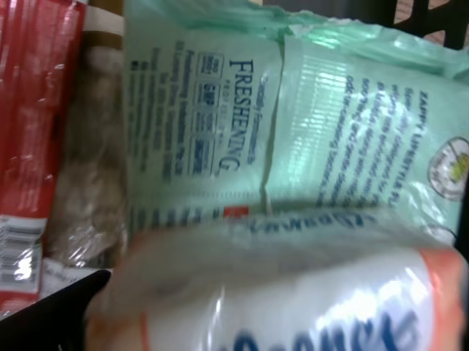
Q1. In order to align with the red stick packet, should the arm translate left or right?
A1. left

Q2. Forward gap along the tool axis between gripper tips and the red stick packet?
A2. 0.051 meters

